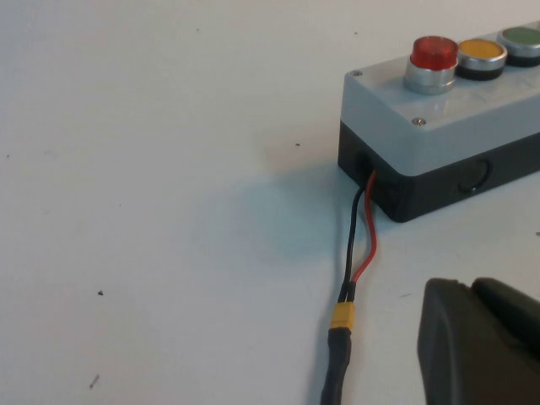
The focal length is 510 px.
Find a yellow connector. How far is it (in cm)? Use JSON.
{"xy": [343, 311], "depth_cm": 25.1}
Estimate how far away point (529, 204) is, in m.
0.312
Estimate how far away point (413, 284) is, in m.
0.272
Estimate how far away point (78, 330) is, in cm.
26.0
